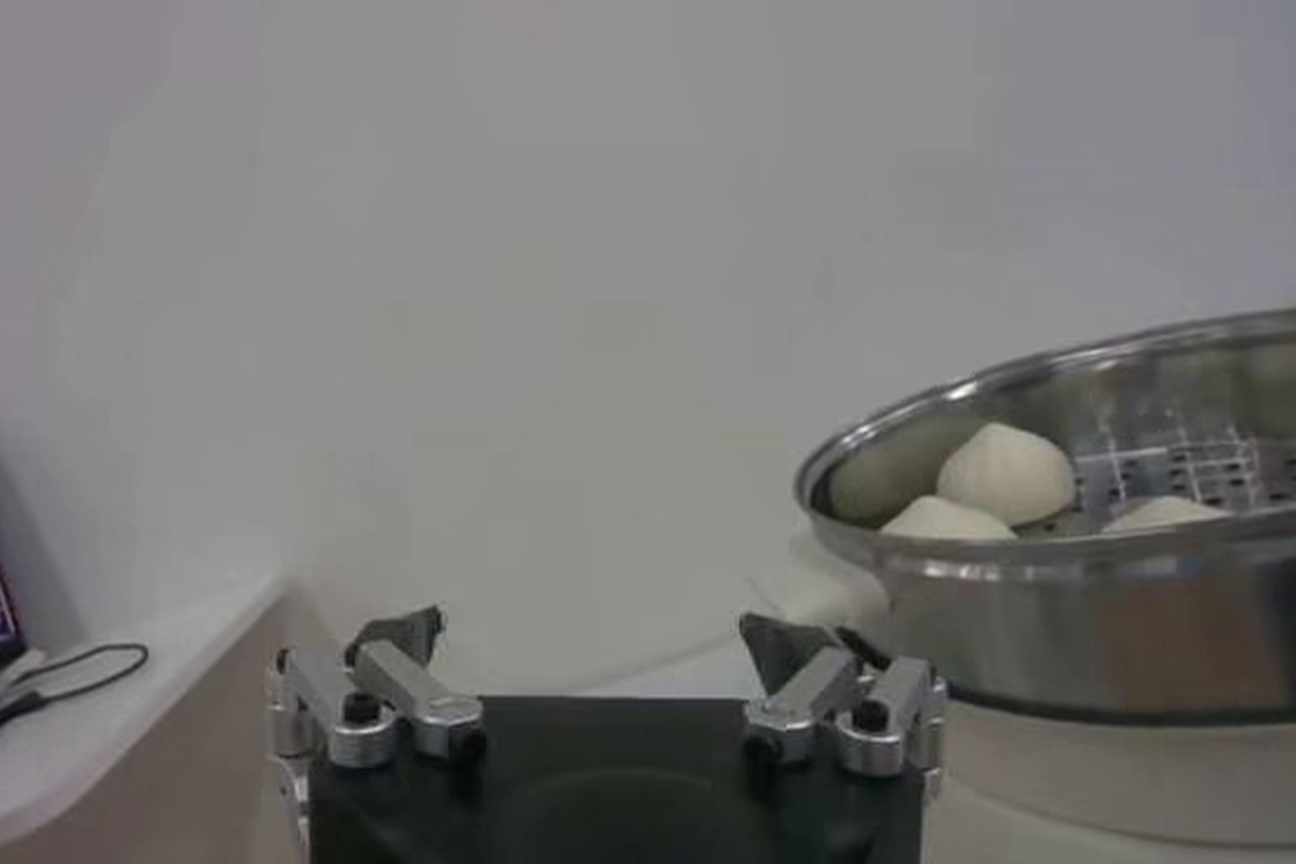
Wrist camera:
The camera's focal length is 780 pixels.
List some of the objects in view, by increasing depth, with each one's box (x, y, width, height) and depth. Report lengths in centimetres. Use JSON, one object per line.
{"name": "white steamed bun", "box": [1103, 495, 125, 38], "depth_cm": 31.1}
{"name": "white steamed bun", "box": [880, 495, 137, 45], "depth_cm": 38.9}
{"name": "white steamed bun", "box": [937, 423, 138, 103], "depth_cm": 45.1}

